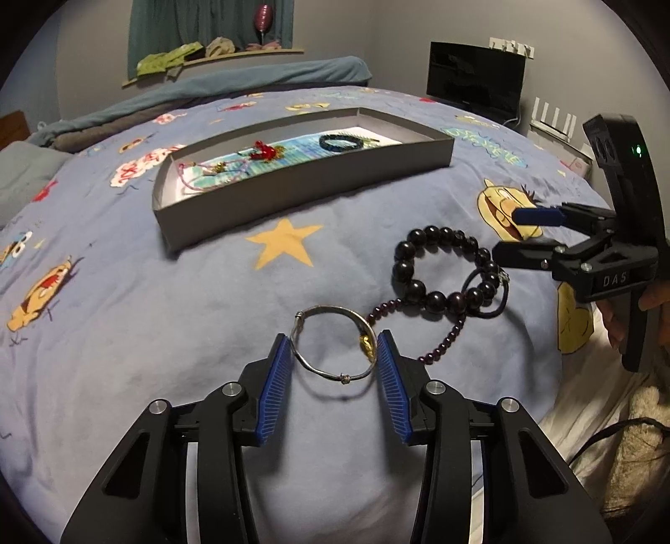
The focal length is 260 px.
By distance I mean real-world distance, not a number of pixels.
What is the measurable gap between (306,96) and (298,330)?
2.872 feet

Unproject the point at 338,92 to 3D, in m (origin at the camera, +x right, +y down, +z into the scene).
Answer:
(0.013, -0.695, 0.795)

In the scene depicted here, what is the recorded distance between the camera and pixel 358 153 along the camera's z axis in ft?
0.613

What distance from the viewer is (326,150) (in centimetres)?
28.8

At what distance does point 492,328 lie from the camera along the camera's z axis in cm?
14.7

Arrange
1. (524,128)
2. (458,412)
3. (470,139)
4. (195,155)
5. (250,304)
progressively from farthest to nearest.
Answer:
(524,128), (470,139), (195,155), (250,304), (458,412)

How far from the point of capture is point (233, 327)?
127 mm

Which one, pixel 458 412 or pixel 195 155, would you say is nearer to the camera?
pixel 458 412

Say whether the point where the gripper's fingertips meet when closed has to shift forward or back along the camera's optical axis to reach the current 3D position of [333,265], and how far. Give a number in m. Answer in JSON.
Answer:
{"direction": "forward", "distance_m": 0.031}

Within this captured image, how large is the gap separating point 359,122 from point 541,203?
0.299 m

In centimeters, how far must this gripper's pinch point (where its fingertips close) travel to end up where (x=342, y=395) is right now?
2.7

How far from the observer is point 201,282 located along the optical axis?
141mm

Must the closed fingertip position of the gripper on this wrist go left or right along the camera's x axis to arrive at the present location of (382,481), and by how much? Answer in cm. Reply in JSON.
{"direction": "right", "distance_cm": 2.2}

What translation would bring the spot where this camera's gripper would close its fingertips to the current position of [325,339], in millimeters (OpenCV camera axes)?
(-5, 0, 8)

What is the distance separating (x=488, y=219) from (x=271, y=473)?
10.19 inches

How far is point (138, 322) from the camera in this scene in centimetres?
11.7

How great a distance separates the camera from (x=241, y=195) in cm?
16.3

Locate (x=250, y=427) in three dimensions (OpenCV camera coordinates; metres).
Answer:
(-0.024, 0.043, 0.062)

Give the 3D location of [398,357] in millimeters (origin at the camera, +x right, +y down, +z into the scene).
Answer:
(25, 32, 96)

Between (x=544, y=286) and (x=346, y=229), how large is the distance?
0.604ft

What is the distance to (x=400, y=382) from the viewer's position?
81 mm

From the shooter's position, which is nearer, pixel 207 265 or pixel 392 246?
pixel 207 265

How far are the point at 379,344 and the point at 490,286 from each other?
10.0 centimetres

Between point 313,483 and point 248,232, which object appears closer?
point 313,483

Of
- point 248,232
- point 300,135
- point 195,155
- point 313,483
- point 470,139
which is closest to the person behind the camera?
point 313,483

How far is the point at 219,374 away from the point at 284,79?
1299 mm

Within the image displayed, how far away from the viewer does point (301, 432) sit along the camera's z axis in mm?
107
